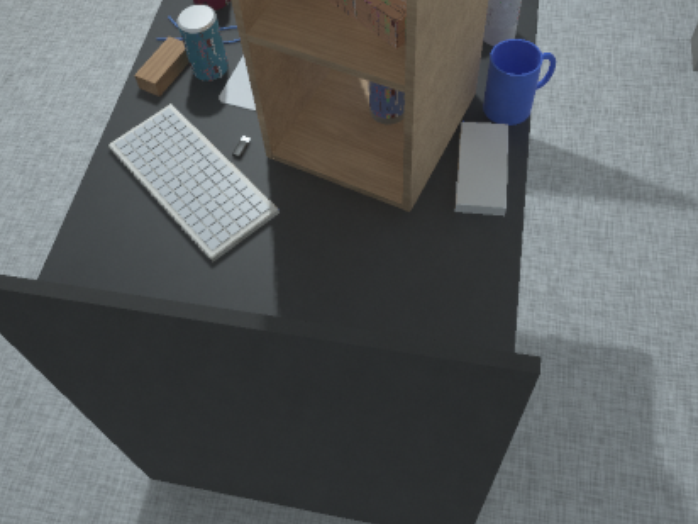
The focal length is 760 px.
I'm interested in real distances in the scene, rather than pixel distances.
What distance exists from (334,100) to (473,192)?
0.956 ft

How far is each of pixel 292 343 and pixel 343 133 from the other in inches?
17.75

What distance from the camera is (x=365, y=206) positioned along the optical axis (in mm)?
1168

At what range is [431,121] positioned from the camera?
3.477 ft

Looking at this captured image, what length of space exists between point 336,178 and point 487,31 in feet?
1.293

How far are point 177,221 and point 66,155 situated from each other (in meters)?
1.301

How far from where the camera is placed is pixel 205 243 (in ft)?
3.712

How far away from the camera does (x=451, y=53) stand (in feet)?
3.343

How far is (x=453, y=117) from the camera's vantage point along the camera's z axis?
118.1 cm

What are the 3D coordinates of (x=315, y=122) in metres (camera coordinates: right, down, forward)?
(-0.055, -0.230, 1.237)

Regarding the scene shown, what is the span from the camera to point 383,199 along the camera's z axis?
1.162 metres

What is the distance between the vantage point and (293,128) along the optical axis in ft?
4.050

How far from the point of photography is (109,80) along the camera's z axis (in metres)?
2.426

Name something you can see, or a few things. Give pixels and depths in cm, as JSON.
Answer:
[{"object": "mug", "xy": [509, 89], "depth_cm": 116.1}, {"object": "block", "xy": [163, 66], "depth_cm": 129.4}, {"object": "keyboard", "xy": [193, 182], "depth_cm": 118.6}]

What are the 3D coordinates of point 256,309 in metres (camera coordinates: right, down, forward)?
(-0.133, 0.068, 1.088)
